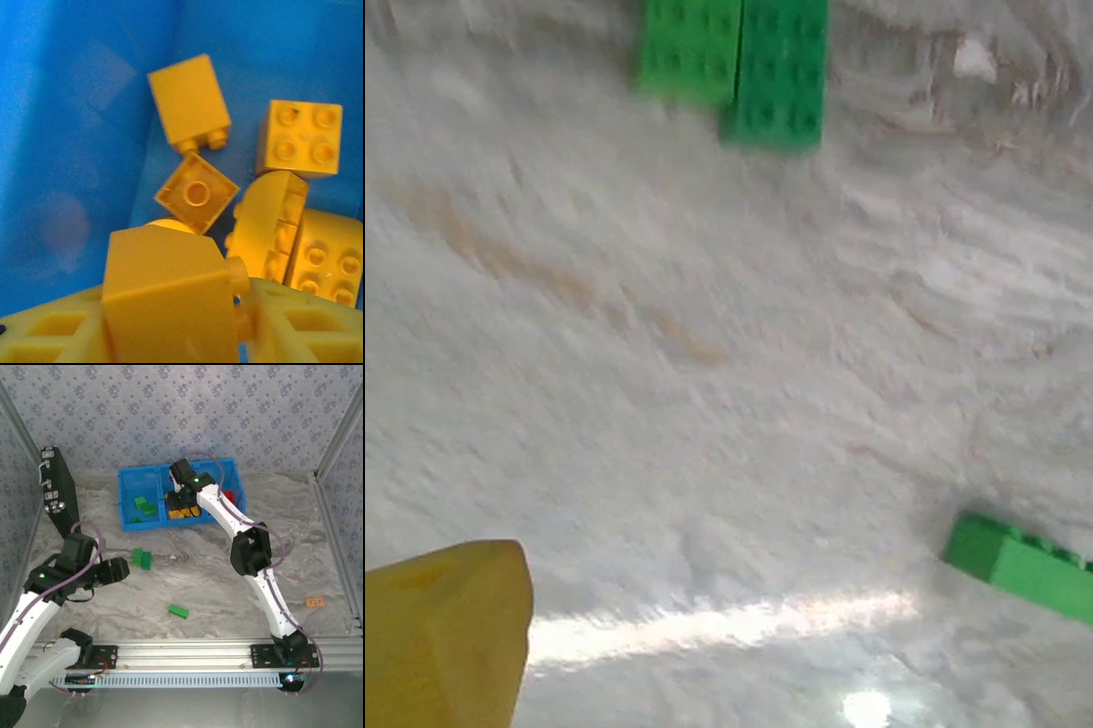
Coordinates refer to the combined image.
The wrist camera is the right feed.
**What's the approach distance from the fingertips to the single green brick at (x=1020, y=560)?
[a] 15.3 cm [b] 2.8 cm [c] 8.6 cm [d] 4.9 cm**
a

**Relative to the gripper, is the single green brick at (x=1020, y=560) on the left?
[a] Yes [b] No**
b

